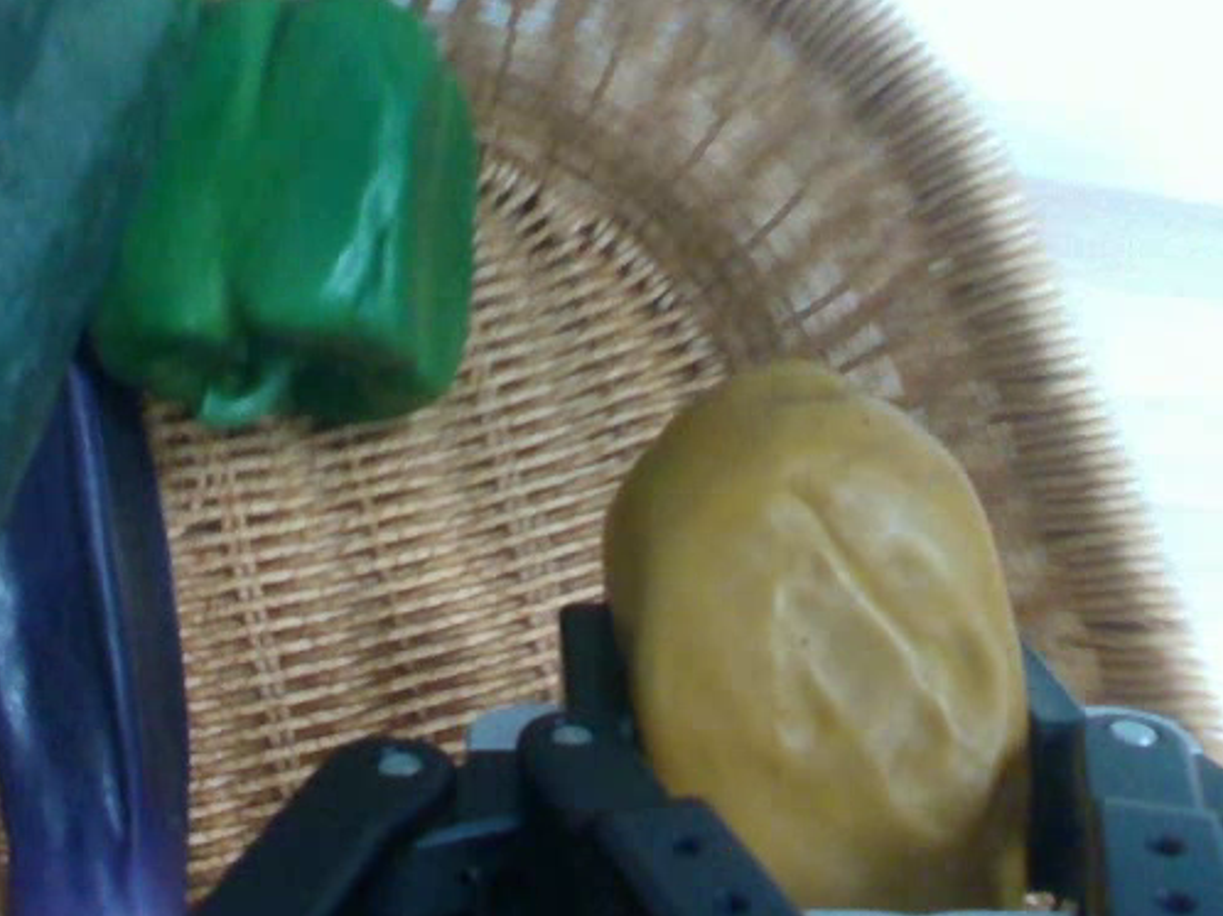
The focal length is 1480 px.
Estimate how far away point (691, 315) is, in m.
0.326
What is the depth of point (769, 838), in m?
0.140
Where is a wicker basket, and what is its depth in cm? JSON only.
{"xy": [831, 197], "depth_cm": 29.6}
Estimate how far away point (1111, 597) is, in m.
0.253
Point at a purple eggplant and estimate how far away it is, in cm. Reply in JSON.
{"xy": [84, 735], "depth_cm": 28.4}
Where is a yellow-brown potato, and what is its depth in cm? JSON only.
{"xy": [823, 622], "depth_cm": 14.5}
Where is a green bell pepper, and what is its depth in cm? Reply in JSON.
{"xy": [293, 197], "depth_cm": 27.1}
